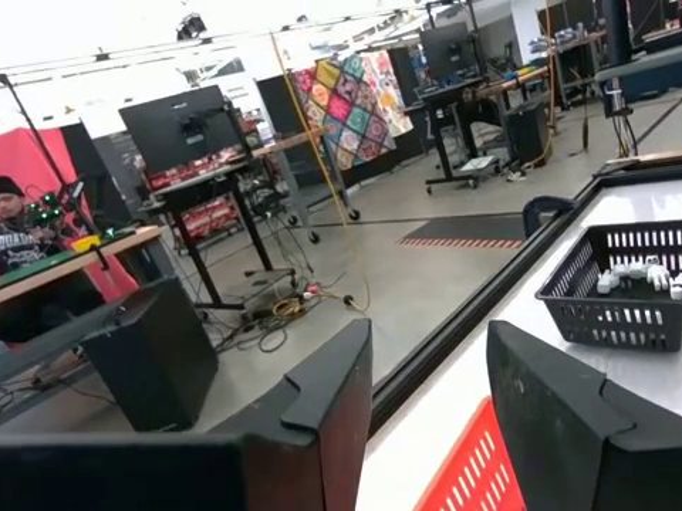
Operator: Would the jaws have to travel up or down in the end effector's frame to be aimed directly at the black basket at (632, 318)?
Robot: It's down.
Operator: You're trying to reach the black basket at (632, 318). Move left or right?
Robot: Hmm, right.
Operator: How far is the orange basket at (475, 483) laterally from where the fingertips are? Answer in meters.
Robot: From here, 0.037 meters to the right.
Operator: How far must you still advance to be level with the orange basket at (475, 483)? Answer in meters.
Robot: I'd say 0.097 meters.
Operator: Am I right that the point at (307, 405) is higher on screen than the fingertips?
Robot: No.
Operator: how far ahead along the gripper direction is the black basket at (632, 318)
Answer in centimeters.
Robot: I'd say 21.0 centimeters.
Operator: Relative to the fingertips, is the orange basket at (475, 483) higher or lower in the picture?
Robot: The orange basket at (475, 483) is lower in the picture.
